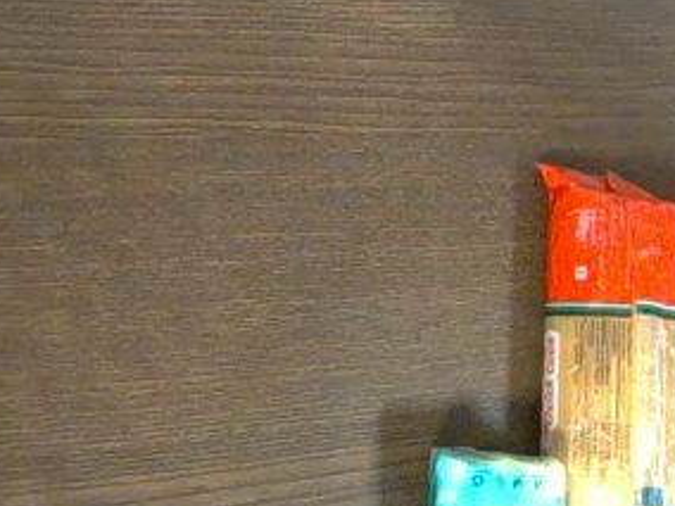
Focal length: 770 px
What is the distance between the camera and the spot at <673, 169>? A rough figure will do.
388 millimeters.

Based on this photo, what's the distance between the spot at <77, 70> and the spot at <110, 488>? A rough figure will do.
178 millimeters.

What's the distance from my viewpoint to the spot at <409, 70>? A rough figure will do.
365 millimeters.

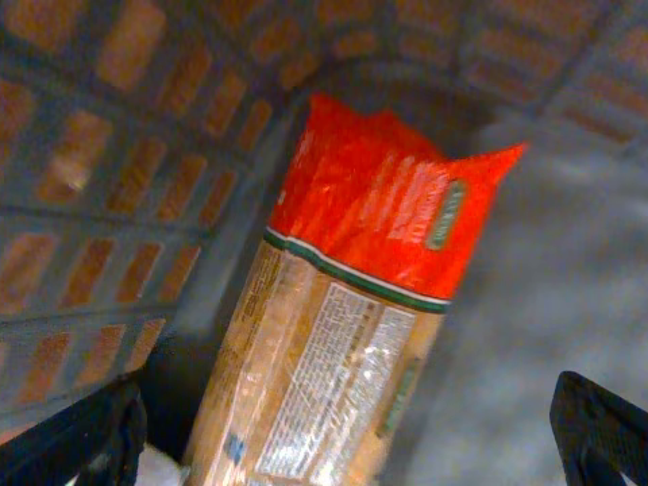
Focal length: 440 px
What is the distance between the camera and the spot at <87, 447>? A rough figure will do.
82 millimeters.

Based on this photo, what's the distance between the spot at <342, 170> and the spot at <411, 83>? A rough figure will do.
57 millimeters.

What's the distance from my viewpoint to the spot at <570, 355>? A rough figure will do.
173 millimeters.

